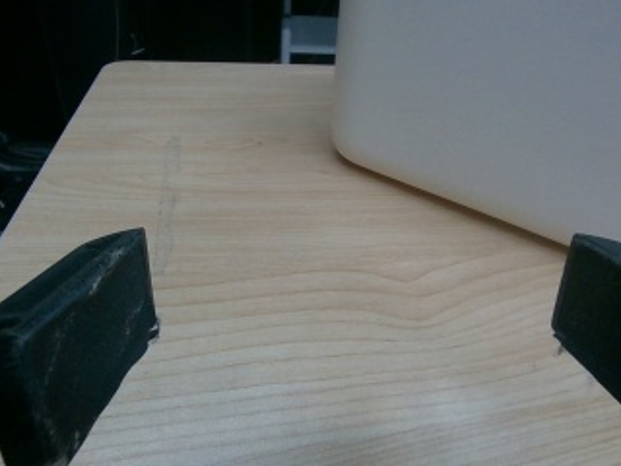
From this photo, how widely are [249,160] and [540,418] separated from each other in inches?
8.94

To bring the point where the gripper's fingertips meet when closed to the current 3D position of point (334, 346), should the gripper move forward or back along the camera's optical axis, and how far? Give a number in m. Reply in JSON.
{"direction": "forward", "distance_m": 0.063}

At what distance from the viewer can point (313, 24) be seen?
180.0 cm

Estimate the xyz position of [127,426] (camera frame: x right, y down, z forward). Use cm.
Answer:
(-6.3, 6.6, 14.5)

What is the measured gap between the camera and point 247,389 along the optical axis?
159 mm

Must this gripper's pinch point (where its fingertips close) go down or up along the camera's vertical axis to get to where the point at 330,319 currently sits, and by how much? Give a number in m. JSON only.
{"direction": "down", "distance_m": 0.031}

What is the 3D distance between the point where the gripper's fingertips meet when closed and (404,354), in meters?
0.081

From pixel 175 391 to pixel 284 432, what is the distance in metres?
0.043

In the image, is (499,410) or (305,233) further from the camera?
(305,233)

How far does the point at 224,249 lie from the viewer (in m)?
0.221

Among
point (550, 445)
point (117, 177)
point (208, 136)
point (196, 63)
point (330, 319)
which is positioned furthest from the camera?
point (196, 63)

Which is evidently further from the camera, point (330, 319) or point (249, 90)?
point (249, 90)

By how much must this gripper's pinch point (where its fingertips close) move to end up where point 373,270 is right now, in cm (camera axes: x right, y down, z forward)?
(2.2, 1.2, 10.2)

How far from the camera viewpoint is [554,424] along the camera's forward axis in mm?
155

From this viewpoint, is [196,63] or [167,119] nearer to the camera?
[167,119]

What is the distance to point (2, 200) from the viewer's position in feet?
3.887

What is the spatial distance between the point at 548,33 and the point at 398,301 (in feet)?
0.447

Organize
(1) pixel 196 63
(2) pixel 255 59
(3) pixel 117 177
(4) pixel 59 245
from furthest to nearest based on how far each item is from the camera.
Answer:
(2) pixel 255 59 → (1) pixel 196 63 → (3) pixel 117 177 → (4) pixel 59 245

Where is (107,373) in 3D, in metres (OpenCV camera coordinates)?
(-0.037, 0.026, 0.077)

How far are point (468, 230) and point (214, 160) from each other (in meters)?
0.174

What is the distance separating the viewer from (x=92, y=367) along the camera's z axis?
0.237 ft

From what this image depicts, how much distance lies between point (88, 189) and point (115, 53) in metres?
1.186

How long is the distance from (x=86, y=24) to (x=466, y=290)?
1.302 m

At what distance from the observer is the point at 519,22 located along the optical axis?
187 millimetres

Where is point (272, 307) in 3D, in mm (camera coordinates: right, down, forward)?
(-17, 34, 191)

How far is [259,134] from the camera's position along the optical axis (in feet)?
1.088

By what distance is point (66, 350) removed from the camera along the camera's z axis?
65 millimetres
